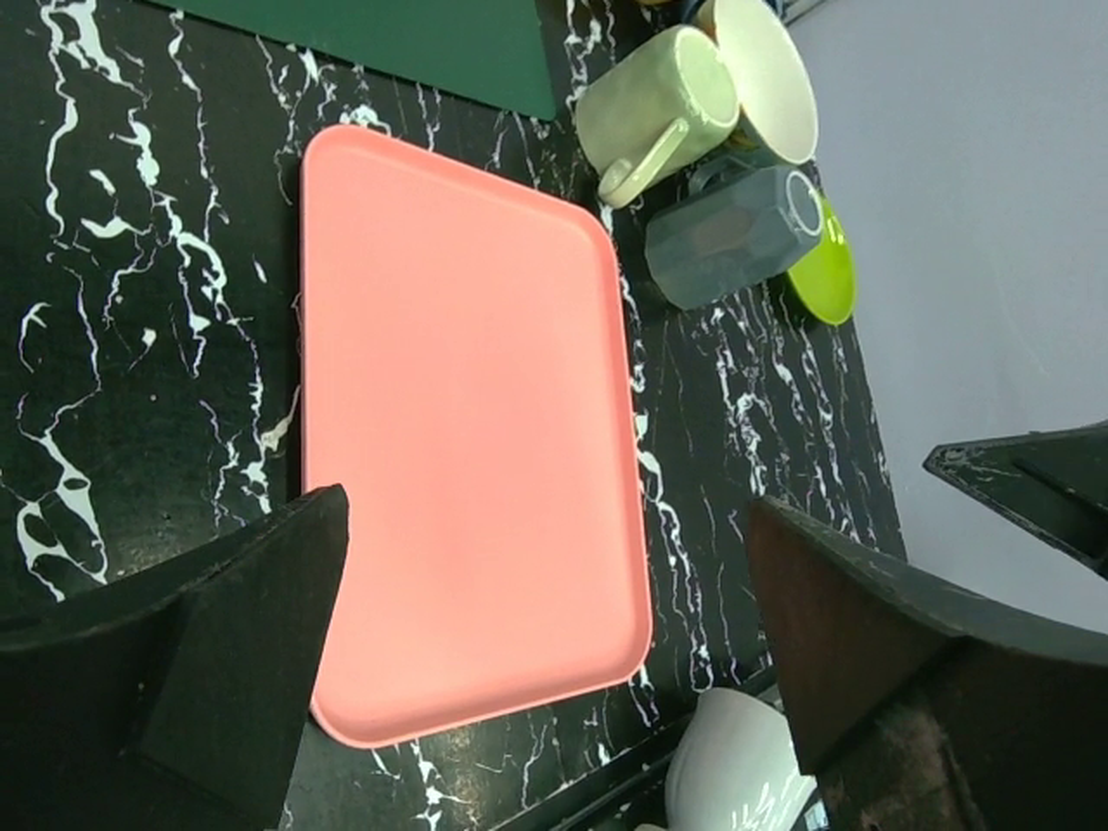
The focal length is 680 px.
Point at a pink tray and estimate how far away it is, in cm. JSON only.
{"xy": [468, 393], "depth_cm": 38.0}
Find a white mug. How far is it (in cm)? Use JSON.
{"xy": [733, 779], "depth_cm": 37.9}
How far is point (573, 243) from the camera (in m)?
0.462
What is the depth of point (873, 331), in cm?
80.3
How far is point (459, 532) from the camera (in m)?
0.358
